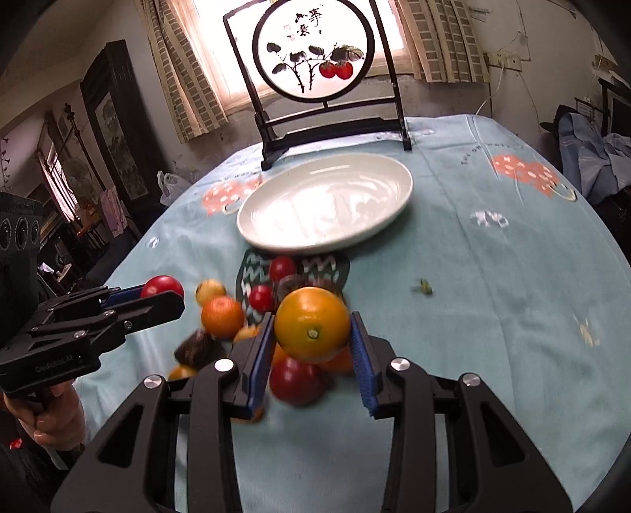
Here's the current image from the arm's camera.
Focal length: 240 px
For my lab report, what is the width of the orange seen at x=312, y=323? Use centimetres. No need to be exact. About 3 centimetres.
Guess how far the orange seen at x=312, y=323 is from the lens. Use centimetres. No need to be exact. About 10 centimetres.
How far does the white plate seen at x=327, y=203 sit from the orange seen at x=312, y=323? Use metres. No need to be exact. About 0.28 metres.
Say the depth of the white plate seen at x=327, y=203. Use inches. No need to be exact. About 14 inches.
